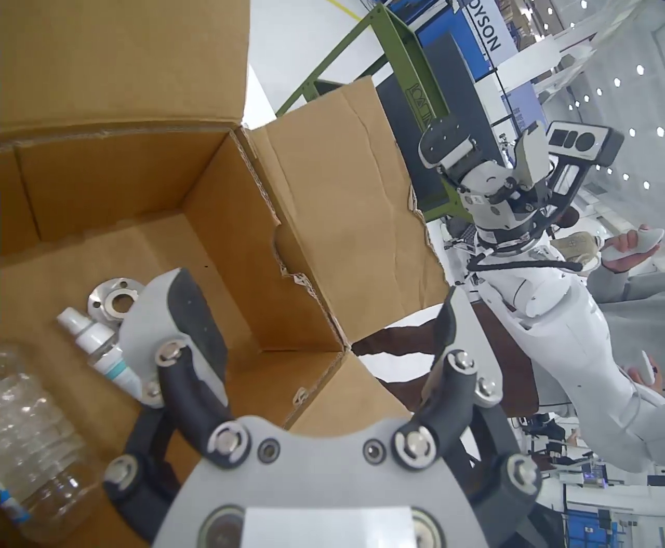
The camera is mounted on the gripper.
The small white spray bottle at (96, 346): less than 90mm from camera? No
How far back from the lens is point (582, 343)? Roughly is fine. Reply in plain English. It's 315mm away.
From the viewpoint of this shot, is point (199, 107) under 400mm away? Yes
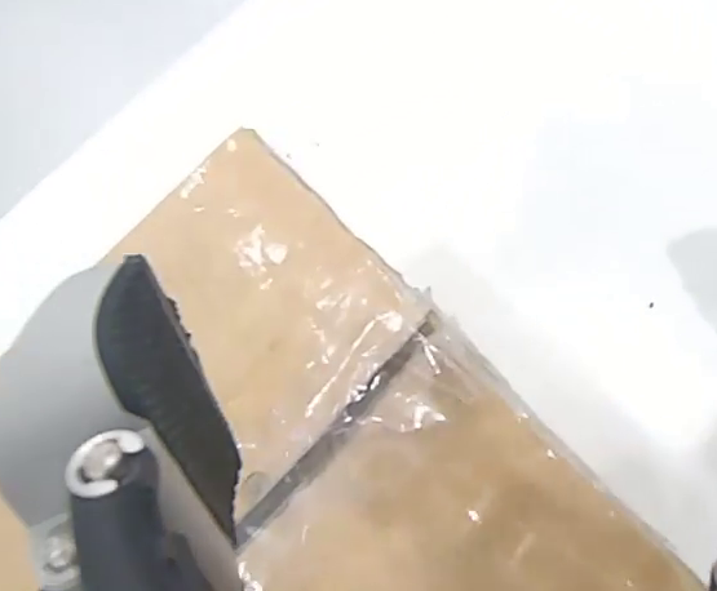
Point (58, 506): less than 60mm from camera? No
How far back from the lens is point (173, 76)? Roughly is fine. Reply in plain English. It's 522mm away.
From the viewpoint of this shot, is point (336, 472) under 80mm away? No
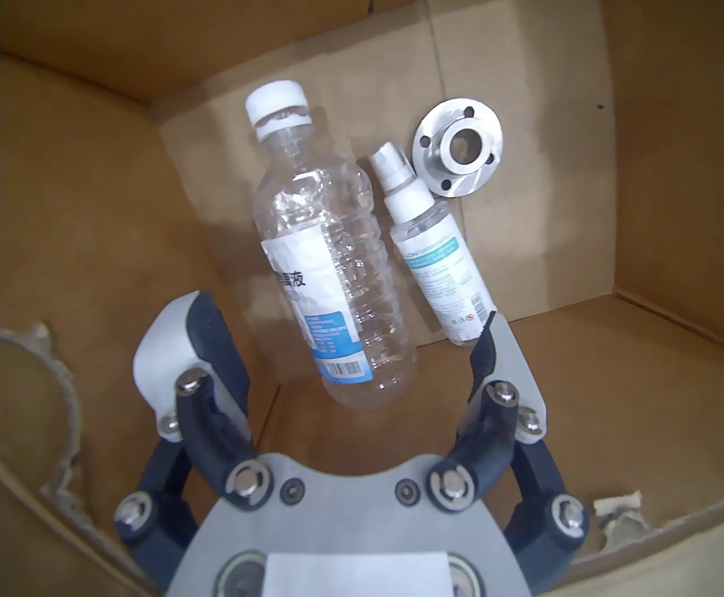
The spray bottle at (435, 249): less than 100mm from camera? No
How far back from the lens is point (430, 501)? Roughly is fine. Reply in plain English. It's 57mm away.
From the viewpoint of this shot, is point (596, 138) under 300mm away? Yes
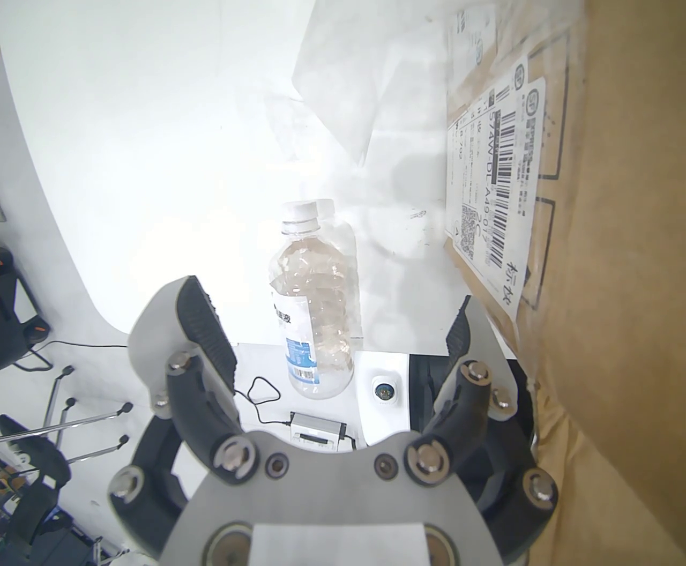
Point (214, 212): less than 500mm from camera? Yes
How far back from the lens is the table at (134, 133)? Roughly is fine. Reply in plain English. It's 236mm away.
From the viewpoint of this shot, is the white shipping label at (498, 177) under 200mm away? Yes
